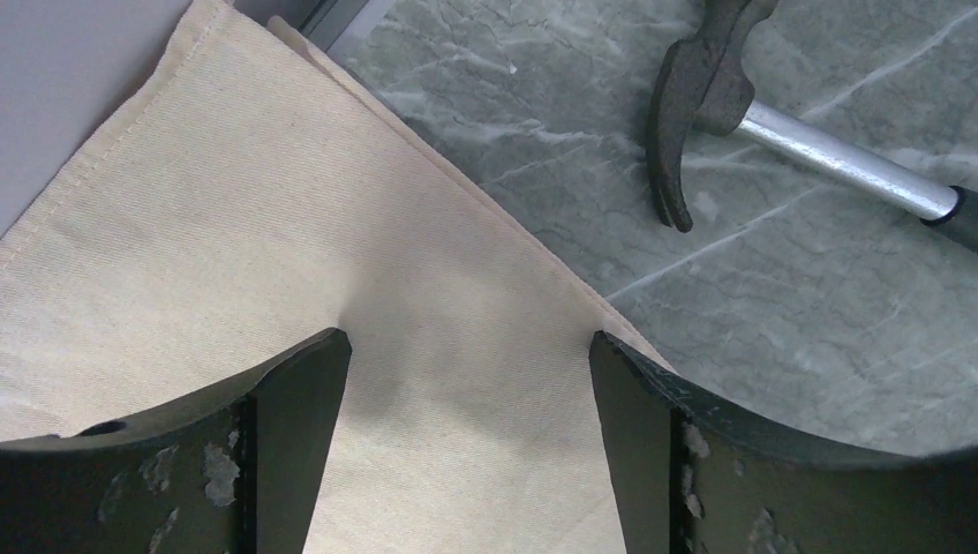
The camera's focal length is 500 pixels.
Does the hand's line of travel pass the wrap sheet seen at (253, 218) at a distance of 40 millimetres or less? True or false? false
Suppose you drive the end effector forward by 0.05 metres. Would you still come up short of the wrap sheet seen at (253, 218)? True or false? false
